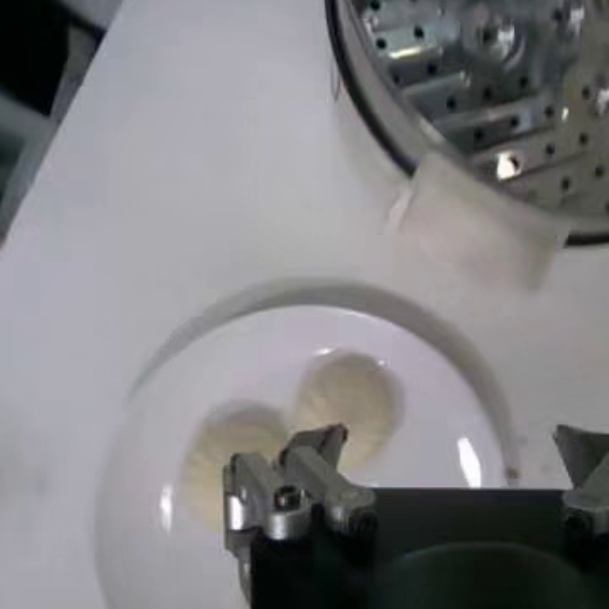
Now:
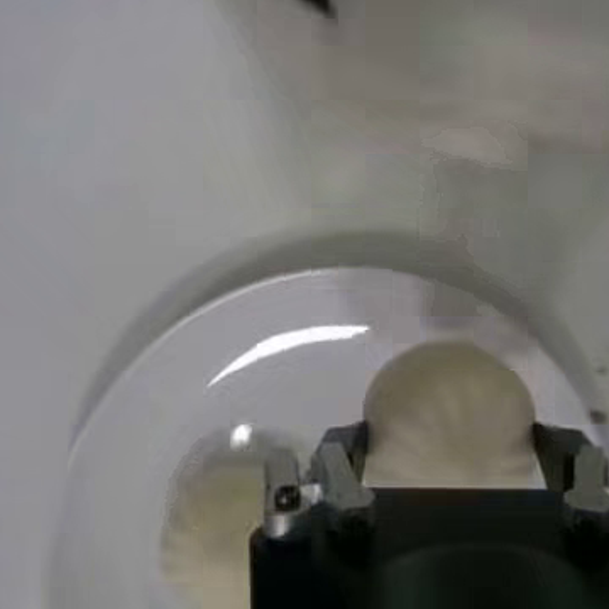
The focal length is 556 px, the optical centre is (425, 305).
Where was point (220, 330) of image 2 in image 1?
[271, 330]
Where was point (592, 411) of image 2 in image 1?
[509, 469]
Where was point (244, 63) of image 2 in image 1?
[340, 158]
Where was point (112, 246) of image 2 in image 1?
[214, 252]
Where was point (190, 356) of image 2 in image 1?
[245, 341]
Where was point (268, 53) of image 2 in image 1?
[358, 156]
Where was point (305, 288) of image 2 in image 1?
[336, 319]
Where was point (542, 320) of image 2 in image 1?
[491, 390]
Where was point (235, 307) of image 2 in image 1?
[286, 317]
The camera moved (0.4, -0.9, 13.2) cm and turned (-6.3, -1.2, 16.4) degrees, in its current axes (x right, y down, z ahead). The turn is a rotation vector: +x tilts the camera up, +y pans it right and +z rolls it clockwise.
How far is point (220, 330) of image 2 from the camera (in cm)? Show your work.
Same point in image 1: (271, 330)
Lens distortion: small
With the camera's turn undone = (271, 330) rotated by (6.3, 1.2, -16.4) degrees = (288, 310)
Disparity in x = 288 − 220 = 68 px
Pixels from centre = 288 − 425 = -137 px
Depth = (focal length × move right − pixels from centre × move ahead) / disparity = (556 × 0.4 − (-137) × 13.2) / 68 = (222.4 − (-1808.4)) / 68 = 2030.8 / 68 = 29.9 cm
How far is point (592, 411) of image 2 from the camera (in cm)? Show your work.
Same point in image 1: (509, 469)
Lens distortion: small
With the camera's turn undone = (509, 469) rotated by (6.3, 1.2, -16.4) degrees = (552, 375)
Disparity in x = 552 − 592 = -40 px
Pixels from centre = 552 − 425 = 127 px
Depth = (focal length × move right − pixels from centre × move ahead) / disparity = (556 × 0.4 − 127 × 13.2) / (-40) = (222.4 − 1676.4) / (-40) = -1454 / (-40) = 36.4 cm
